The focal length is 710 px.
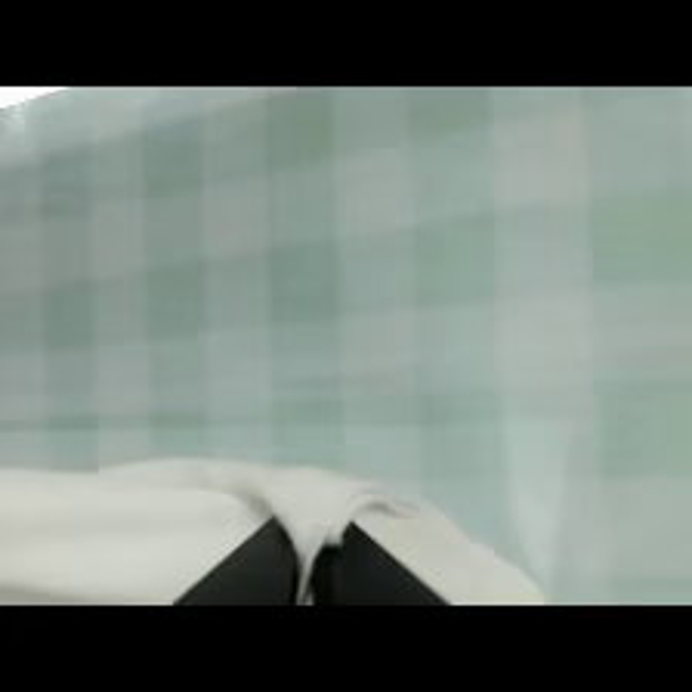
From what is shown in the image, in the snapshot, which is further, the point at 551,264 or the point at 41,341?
the point at 41,341

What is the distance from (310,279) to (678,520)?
206 mm

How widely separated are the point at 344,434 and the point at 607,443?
0.123 m

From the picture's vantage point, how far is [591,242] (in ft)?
1.043

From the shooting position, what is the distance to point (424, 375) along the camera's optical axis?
1.133 feet

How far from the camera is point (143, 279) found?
422mm

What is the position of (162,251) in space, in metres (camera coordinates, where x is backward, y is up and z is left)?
(-0.417, 0.078, 0.082)

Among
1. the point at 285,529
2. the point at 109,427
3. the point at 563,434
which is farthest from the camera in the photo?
the point at 109,427

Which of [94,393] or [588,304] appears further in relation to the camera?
[94,393]

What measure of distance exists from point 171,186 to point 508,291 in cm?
20.5

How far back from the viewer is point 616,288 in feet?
1.025

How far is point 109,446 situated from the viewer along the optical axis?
16.83 inches

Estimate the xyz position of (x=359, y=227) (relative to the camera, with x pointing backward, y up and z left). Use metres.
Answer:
(-0.365, 0.081, -0.031)

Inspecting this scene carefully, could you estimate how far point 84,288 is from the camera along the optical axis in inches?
17.31

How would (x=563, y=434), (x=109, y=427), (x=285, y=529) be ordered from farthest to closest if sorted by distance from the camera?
1. (x=109, y=427)
2. (x=563, y=434)
3. (x=285, y=529)

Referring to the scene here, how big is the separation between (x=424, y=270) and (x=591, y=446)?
0.372ft

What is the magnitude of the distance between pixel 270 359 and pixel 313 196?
9.0 centimetres

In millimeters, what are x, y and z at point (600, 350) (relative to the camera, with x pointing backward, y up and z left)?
(-314, 15, -133)

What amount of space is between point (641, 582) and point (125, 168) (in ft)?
1.165

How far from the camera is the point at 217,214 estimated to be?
0.402 m

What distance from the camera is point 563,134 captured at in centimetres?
32.5

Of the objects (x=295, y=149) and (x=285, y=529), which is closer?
(x=285, y=529)

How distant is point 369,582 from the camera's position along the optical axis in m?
0.141
